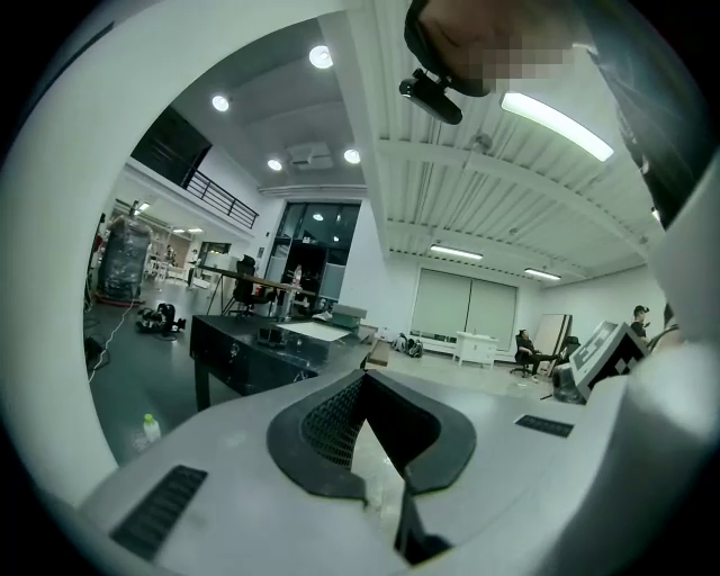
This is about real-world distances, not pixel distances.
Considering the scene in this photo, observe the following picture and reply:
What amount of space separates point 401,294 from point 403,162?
374.1cm

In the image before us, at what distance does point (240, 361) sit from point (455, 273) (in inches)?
222.14

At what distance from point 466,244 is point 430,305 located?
2.270m

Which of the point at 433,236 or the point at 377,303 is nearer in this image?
the point at 433,236

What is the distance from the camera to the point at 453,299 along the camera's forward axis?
16.113ft

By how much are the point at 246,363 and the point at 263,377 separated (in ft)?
0.199

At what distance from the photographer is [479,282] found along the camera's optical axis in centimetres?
485.4

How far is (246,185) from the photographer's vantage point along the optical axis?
509.2cm

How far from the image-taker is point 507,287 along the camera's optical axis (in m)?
4.672

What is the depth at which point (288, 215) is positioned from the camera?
6390mm

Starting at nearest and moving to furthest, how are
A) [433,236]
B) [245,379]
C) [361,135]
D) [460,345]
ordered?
[245,379] < [361,135] < [433,236] < [460,345]

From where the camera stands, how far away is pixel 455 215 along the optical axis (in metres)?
2.686

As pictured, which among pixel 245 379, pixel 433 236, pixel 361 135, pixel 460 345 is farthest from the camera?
pixel 460 345

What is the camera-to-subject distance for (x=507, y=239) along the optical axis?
2.823m

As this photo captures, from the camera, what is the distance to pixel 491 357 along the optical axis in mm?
3552

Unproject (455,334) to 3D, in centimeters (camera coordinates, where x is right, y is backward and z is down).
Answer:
(279.9, -475.0, 147.2)

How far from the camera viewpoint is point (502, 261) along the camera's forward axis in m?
3.963

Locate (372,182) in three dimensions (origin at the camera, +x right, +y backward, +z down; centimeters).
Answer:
(12.0, -207.6, -140.9)

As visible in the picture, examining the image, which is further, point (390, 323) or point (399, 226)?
point (390, 323)

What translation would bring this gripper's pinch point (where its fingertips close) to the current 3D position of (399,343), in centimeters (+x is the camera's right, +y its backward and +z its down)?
(93.3, -415.4, 143.8)

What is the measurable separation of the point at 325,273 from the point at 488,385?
17.911 feet

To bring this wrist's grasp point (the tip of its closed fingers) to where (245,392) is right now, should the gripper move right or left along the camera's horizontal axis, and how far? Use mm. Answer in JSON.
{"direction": "left", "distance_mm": 314}

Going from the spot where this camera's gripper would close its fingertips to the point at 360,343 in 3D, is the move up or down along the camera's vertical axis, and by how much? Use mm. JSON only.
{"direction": "down", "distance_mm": 195}

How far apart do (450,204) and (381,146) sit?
149.4 cm

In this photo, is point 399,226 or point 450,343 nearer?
point 399,226

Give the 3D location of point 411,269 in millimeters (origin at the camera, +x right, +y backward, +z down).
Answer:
(1469, -5151, -547)

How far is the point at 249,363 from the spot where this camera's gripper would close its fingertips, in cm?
40.4
